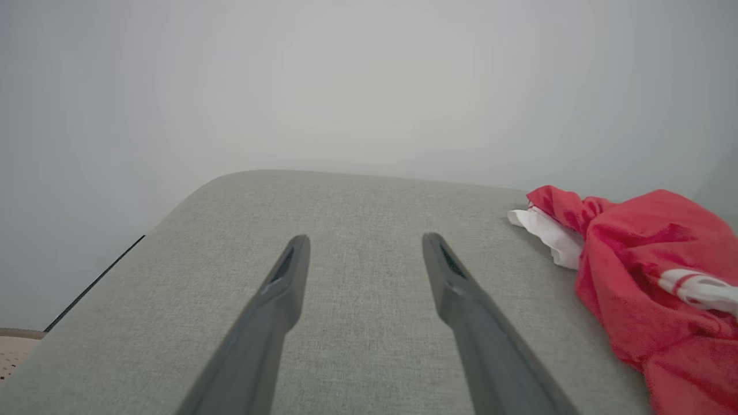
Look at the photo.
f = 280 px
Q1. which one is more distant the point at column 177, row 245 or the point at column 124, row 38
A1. point at column 124, row 38

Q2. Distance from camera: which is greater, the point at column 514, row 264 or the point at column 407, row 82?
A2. point at column 407, row 82

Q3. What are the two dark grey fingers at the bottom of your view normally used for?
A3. Gripping and holding objects

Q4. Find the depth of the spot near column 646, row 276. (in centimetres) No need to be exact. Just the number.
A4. 21

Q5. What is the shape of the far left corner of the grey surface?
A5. Rounded

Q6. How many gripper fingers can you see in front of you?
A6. I can see two gripper fingers.

